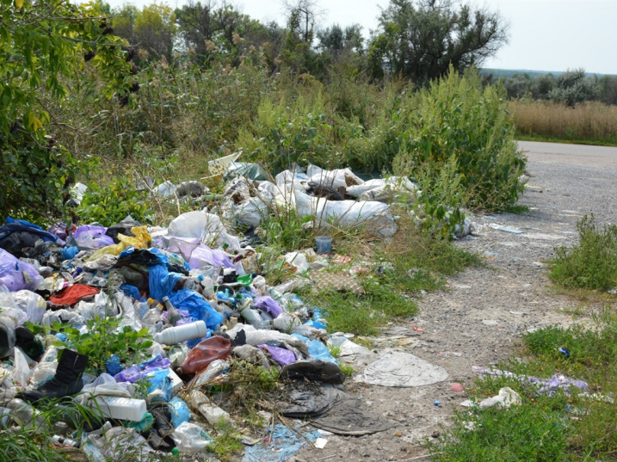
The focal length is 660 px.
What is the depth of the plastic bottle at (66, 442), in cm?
278.3
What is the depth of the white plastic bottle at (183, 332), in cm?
384.6
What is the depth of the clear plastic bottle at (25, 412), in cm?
284.8
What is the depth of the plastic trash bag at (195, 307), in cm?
420.3
